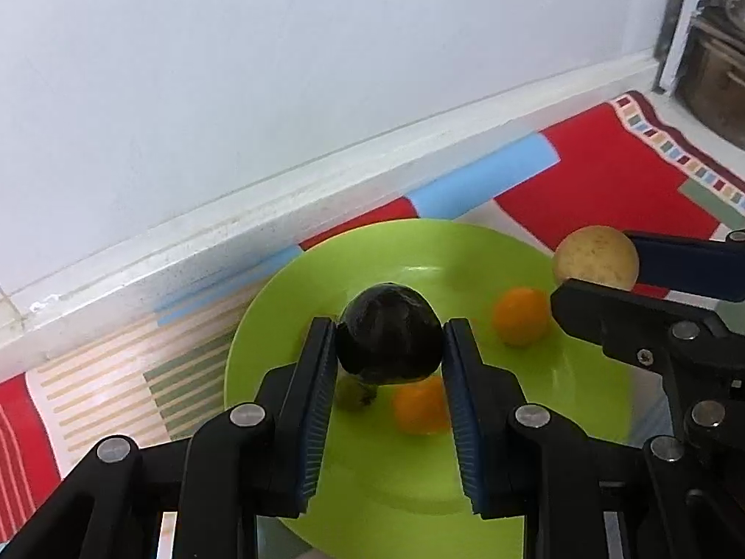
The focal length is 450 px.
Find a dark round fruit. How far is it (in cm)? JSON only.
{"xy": [387, 332], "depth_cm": 10.6}
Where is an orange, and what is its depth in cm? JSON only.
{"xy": [523, 309], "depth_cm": 24.0}
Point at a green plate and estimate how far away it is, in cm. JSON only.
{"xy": [387, 509], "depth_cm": 17.9}
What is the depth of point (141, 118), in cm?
20.1
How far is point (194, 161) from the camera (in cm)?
23.5
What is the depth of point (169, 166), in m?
0.23
